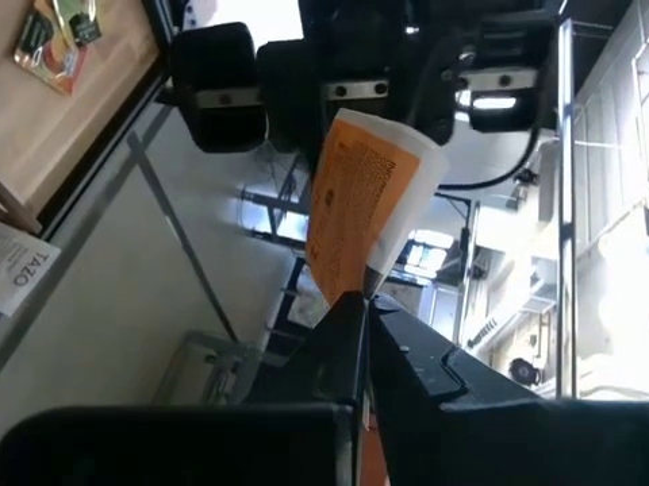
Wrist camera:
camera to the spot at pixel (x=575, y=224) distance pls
3824 mm
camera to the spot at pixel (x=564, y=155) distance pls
3800 mm
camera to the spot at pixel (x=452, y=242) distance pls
5018 mm
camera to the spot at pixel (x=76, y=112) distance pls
482 mm
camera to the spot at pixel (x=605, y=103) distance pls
4263 mm
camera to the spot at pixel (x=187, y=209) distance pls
2601 mm
